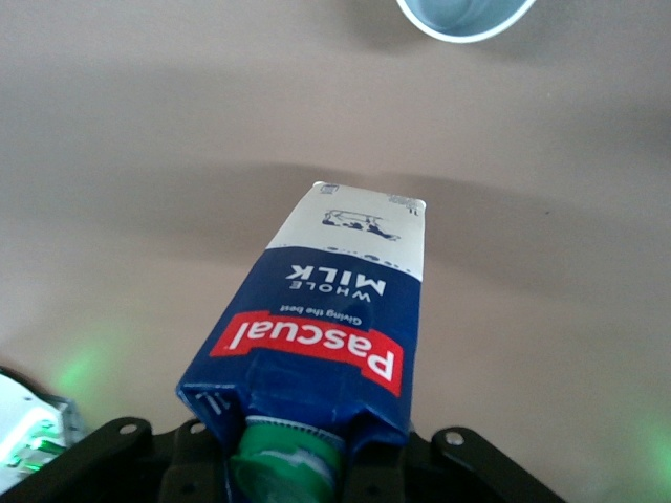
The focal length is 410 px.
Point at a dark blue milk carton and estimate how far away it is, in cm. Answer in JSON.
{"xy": [299, 379], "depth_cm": 10.0}
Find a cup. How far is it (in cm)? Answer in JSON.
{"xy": [448, 23], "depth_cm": 29.2}
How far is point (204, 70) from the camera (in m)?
0.331
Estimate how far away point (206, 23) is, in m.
0.314
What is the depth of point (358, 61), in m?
0.315
